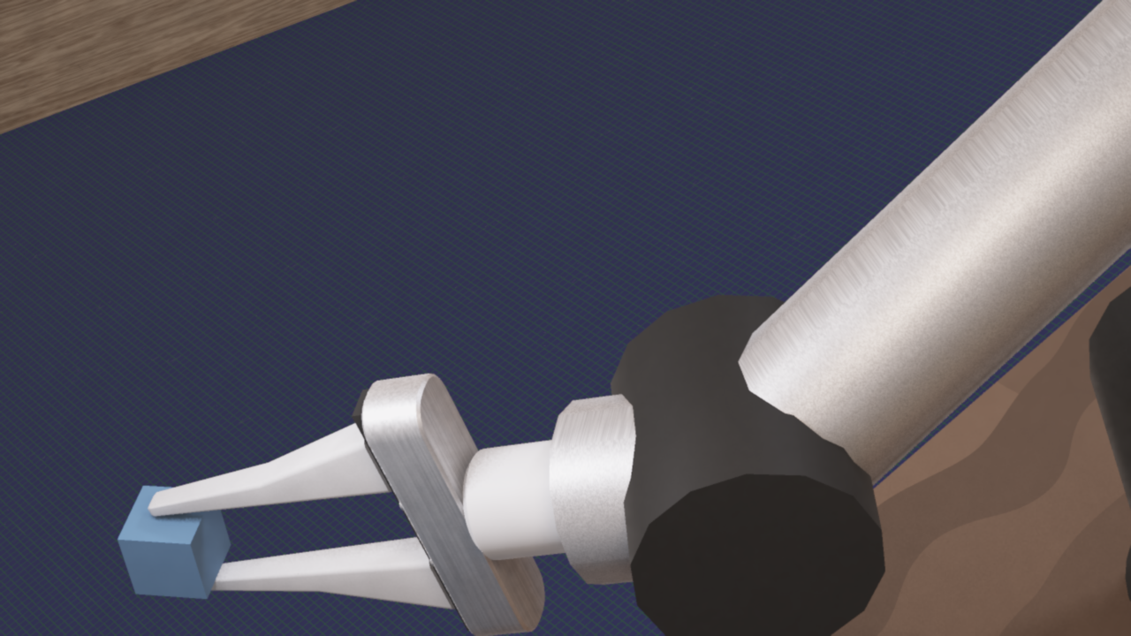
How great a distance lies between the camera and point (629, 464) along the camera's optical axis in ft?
3.84

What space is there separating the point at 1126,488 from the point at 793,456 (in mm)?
219

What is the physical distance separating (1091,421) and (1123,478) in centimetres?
21.4

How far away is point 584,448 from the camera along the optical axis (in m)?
1.18

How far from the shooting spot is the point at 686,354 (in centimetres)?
118.0

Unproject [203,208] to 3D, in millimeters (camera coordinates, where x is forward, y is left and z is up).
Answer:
(3252, 406, 122)

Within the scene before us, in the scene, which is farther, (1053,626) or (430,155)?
(430,155)

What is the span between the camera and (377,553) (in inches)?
50.14

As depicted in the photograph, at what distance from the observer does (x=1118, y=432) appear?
1.28 m

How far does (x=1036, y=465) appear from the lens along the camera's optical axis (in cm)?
148.4

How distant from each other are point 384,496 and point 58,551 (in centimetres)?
36.1

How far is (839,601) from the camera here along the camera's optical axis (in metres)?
1.16

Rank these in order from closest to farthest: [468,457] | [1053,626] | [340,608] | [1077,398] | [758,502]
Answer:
[758,502] → [468,457] → [1053,626] → [1077,398] → [340,608]

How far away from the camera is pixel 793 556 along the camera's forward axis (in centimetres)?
114.5

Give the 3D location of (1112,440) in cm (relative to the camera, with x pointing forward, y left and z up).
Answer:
(129.9, -24.5, -5.5)

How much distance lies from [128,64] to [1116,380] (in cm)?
235.6

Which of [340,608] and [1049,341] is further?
[340,608]

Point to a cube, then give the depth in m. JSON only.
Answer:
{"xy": [172, 549], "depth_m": 1.276}
